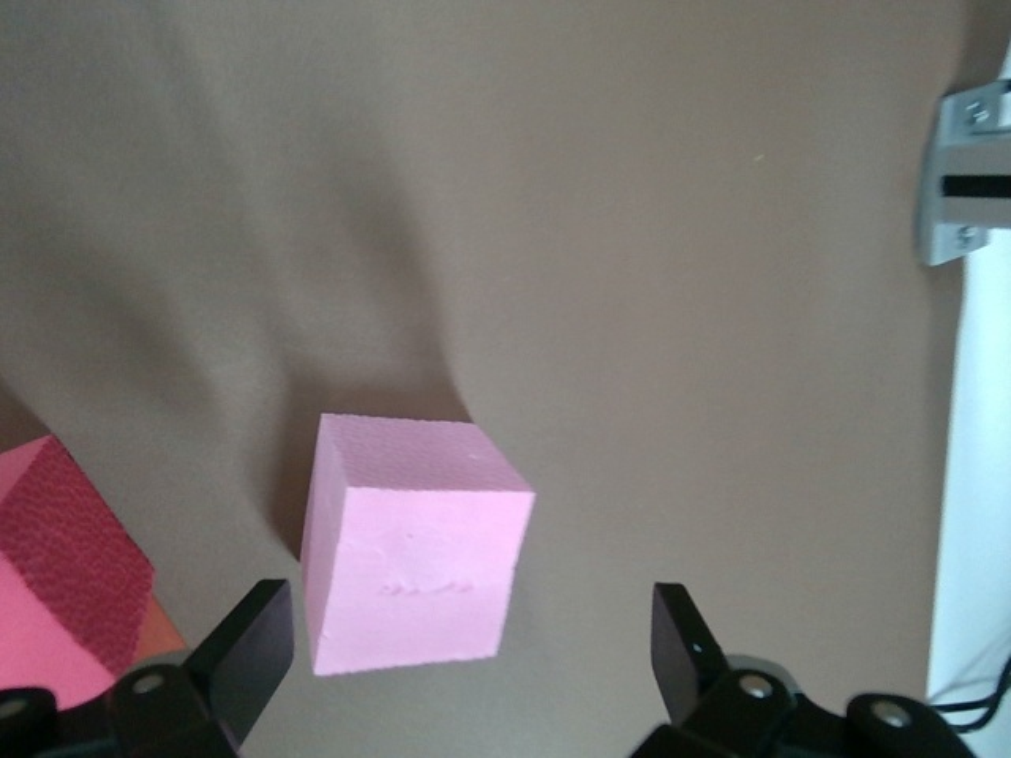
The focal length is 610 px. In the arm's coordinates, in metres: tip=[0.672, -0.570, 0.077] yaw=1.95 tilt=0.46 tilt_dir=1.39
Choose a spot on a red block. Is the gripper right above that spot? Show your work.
Red block: pixel (70, 545)
Where the gripper would land: (444, 565)
Gap right in the picture ≈ -0.099 m
Gap up in the picture ≈ 0.018 m
Picture right, in the arm's axes = (cos(yaw), sin(yaw)) = (cos(1.95), sin(1.95)) = (-0.370, 0.929)
Picture up, in the arm's axes = (-sin(yaw), cos(yaw)) = (-0.929, -0.370)
Move = gap right × picture right + gap up × picture up = -0.099 × (-0.370, 0.929) + 0.018 × (-0.929, -0.370) = (0.020, -0.099) m
New position = tip + move = (0.672, -0.570) + (0.020, -0.099) = (0.692, -0.669) m
Distance to move = √(0.020² + (-0.099)²) = 0.101 m
Lined up (within 0.02 m)? 0.101 ≥ 0.02, so no
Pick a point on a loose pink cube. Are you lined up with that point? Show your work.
Loose pink cube: pixel (413, 542)
Where the gripper would land: (444, 565)
Gap right in the picture ≈ -0.009 m
Gap up in the picture ≈ 0.010 m
Picture right, in the arm's axes = (cos(yaw), sin(yaw)) = (cos(1.95), sin(1.95)) = (-0.370, 0.929)
Picture up, in the arm's axes = (-sin(yaw), cos(yaw)) = (-0.929, -0.370)
Move = gap right × picture right + gap up × picture up = -0.009 × (-0.370, 0.929) + 0.010 × (-0.929, -0.370) = (-0.006, -0.012) m
New position = tip + move = (0.672, -0.570) + (-0.006, -0.012) = (0.666, -0.582) m
Distance to move = √((-0.006)² + (-0.012)²) = 0.013 m
Lined up (within 0.02 m)? 0.013 < 0.02, so yes
